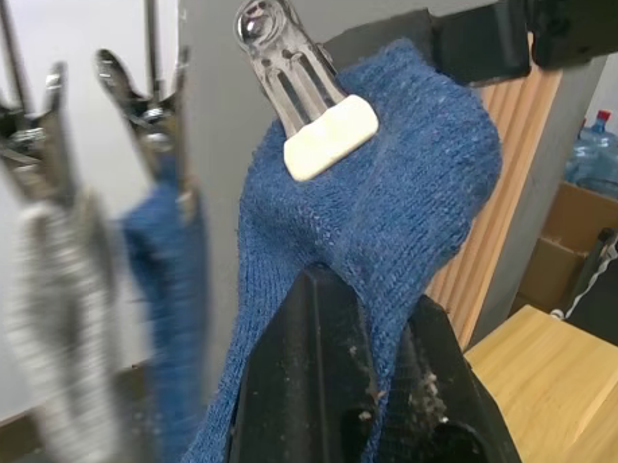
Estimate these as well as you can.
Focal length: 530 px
**Question:** Verify: the spot at (436,454) has smaller depth from the camera than the spot at (532,327). Return a boolean.
**Answer:** True

**Question:** The spot at (271,206) from the spot at (330,380), distance?
**Answer:** 6 centimetres

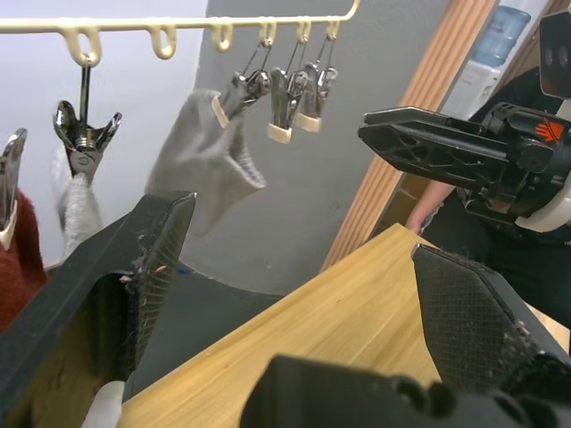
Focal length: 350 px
**Question:** Verify: the spot at (391,262) has smaller depth from the camera than the spot at (506,162). Return a boolean.
**Answer:** False

**Question:** The spot at (506,162) from the spot at (251,352), distance?
**Answer:** 28 centimetres

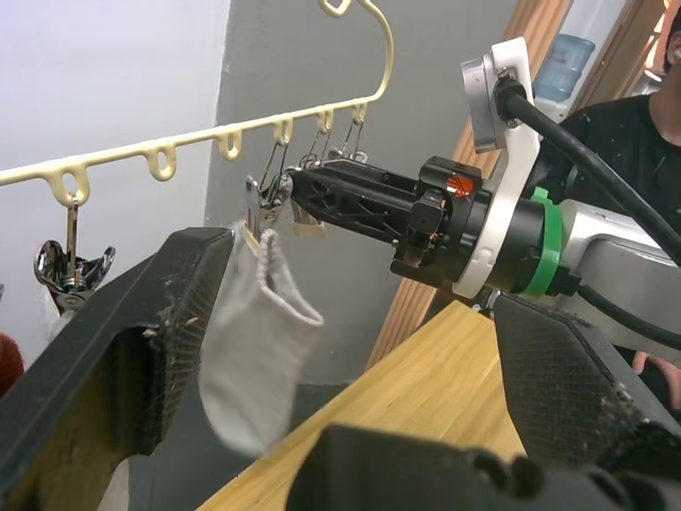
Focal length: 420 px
**Question:** Verify: the spot at (598,341) has smaller depth from the camera than the spot at (302,167). Return a boolean.
**Answer:** True

**Question:** The spot at (570,124) from the spot at (495,110), distance?
**Answer:** 91 centimetres

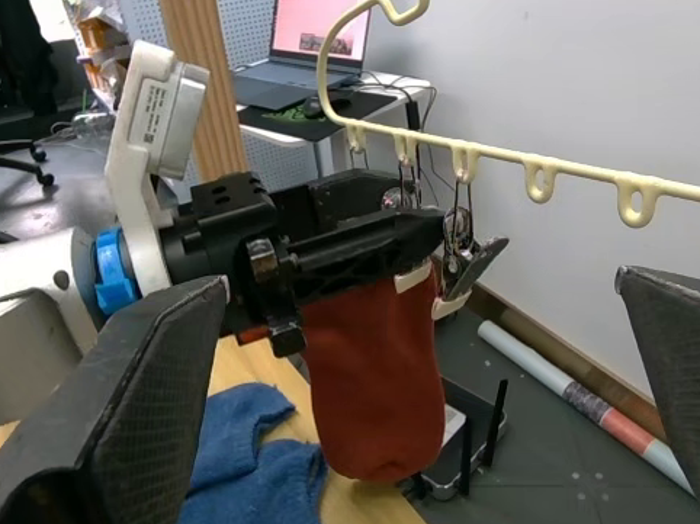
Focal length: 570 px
**Question:** Verify: the spot at (128,328) has smaller depth from the camera than the spot at (362,433). Return a boolean.
**Answer:** True

**Question:** The spot at (198,415) from the spot at (299,459), distance?
**Answer:** 33 centimetres

